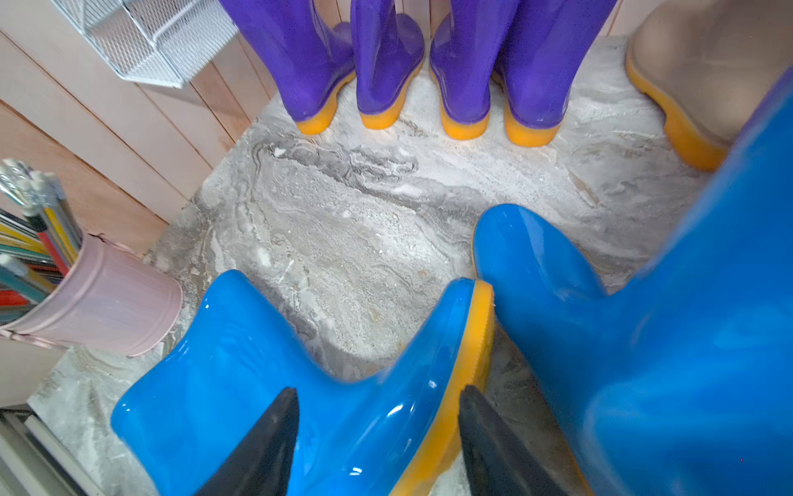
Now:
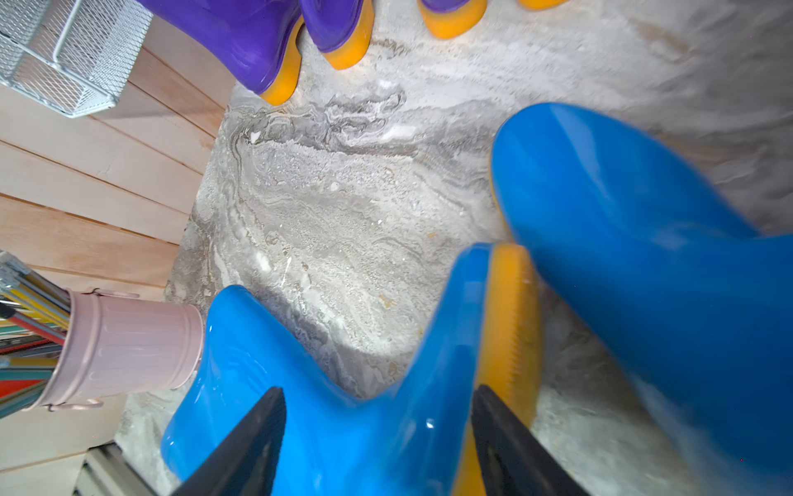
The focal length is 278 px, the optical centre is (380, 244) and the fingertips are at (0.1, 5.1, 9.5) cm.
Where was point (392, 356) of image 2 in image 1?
[372, 358]
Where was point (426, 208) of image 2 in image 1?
[420, 251]
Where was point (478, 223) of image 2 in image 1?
[457, 272]
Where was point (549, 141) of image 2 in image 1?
[518, 228]
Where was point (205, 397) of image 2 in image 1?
[181, 369]
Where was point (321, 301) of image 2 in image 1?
[315, 303]
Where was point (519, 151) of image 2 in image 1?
[496, 231]
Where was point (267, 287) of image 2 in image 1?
[263, 280]
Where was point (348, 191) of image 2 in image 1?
[358, 221]
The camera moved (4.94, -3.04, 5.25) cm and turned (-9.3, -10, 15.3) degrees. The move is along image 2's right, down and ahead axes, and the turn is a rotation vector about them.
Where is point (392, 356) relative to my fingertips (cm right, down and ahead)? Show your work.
Match in image 1: (372, 358)
Lens distortion: small
With the camera's turn undone = (372, 358) rotated by (9.3, 10, -15.3) degrees = (443, 302)
Shift in y = 302 - 356 = -54 px
Pixels from centre = 302 - 244 = 58 px
Depth = (focal length × move down - pixels from centre × move ahead) / shift = (278 × (-3.04) - 58 × 5.25) / (-54) = (-845.12 - 304.5) / (-54) = -1149.62 / (-54) = 21.3 cm
Right of the camera ≈ 0.9 cm
Down from the camera ≈ 8.0 cm
Offset = (right, down, depth) - fingertips = (0.9, 8.0, 21.3) - (0.1, 5.1, 9.5) = (0.8, 2.9, 11.8) cm
Would closing now pinch that exact spot? no
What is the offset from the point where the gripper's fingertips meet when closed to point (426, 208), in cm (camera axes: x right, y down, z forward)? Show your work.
Match in image 1: (420, 251)
Lens distortion: small
With the camera's turn undone = (420, 251) rotated by (9.3, 10, -15.3) degrees = (466, 187)
Shift in x = 466 - 426 = 40 px
Pixels from centre = 466 - 380 = 86 px
Depth = (focal length × move right - pixels from centre × move ahead) / shift = (278 × 4.94 - 86 × 5.25) / 40 = (1373.32 - 451.5) / 40 = 921.82 / 40 = 23.0 cm
Right of the camera ≈ 3.8 cm
Down from the camera ≈ -2.8 cm
Offset = (right, down, depth) - fingertips = (3.8, -2.8, 23.0) - (0.1, 5.1, 9.5) = (3.7, -7.9, 13.5) cm
Would closing now pinch that exact spot? no
